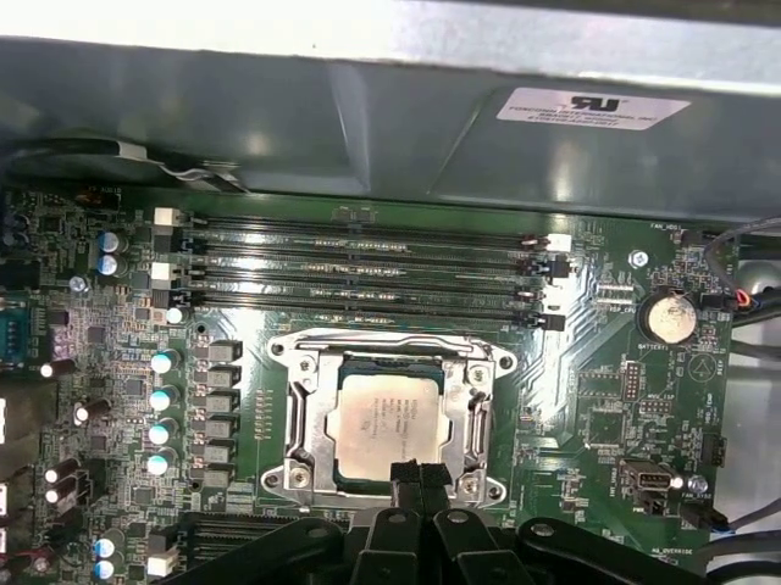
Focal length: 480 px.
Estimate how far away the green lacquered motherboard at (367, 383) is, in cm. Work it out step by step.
True span: about 28.6 cm
Opposite edges: (29, 383), (724, 383)
Span in pixels = 724 - 29 = 695 px
Distance = focal length * true span / span in pixels = 480 * 28.6 / 695 = 19.8 cm
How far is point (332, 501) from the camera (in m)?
0.202
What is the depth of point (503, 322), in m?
0.200
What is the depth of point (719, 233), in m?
0.199
